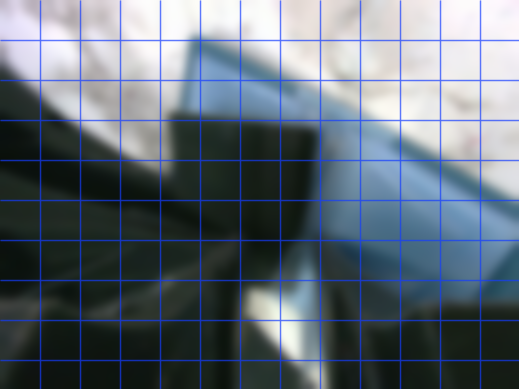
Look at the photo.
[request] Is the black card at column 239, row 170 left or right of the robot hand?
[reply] Left
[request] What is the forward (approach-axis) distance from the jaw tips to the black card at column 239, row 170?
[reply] ~0.7 inches
